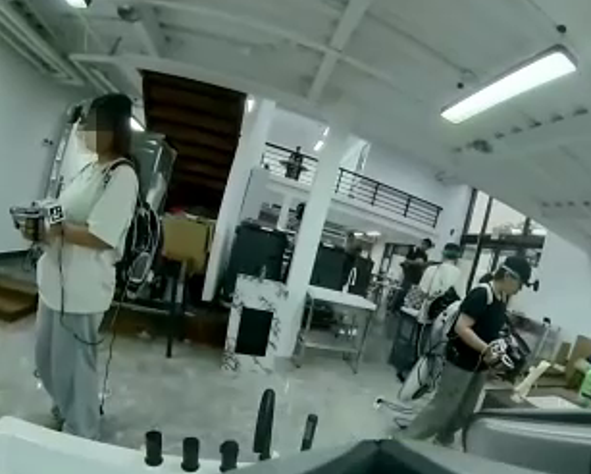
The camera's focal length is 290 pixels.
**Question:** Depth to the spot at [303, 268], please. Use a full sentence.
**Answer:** Relative to the camera, the spot at [303, 268] sits at a depth of 3.05 meters.

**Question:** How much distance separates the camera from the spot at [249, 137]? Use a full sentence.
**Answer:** The distance between the camera and the spot at [249, 137] comes out to 3.40 meters.

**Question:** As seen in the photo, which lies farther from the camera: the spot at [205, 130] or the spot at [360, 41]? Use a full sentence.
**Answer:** Of the spot at [205, 130] and the spot at [360, 41], the camera is farther from the spot at [205, 130].

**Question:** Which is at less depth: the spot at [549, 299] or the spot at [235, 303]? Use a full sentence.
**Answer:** Of the spot at [549, 299] and the spot at [235, 303], the camera is closer to the spot at [235, 303].

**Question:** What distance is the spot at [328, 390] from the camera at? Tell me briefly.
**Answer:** The spot at [328, 390] is at a depth of 2.41 meters.

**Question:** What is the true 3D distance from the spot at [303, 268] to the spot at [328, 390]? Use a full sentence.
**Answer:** A straight line from the spot at [303, 268] to the spot at [328, 390] would be 1.25 meters long.

